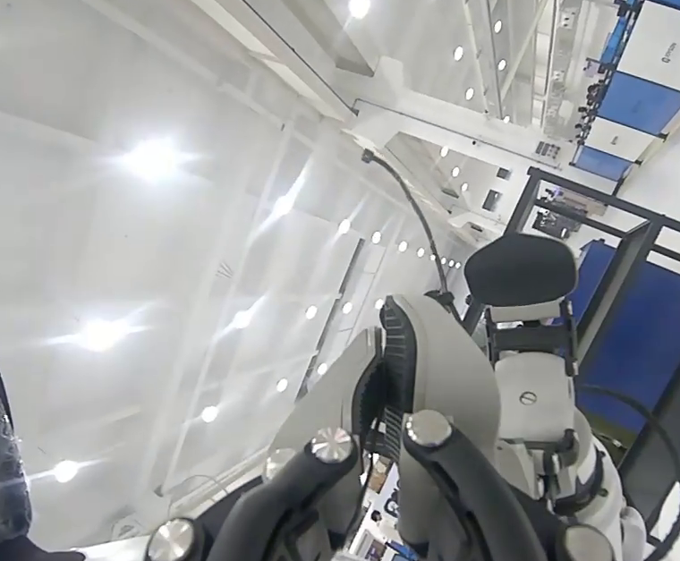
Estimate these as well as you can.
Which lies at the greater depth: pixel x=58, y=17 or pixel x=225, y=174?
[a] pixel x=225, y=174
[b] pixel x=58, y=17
[a] pixel x=225, y=174

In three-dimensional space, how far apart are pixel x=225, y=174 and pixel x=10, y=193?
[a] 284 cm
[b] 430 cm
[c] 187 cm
[c] 187 cm

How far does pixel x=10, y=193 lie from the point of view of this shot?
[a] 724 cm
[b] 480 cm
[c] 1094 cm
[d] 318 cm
[d] 318 cm

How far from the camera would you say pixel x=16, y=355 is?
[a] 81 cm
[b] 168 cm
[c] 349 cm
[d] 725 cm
[c] 349 cm

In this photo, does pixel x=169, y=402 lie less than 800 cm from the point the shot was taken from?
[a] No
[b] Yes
[b] Yes

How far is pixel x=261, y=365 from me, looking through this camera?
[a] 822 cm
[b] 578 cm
[b] 578 cm

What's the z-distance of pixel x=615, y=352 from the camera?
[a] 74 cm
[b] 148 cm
[b] 148 cm

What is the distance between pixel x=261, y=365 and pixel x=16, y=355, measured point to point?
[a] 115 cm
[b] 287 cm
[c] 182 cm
[b] 287 cm

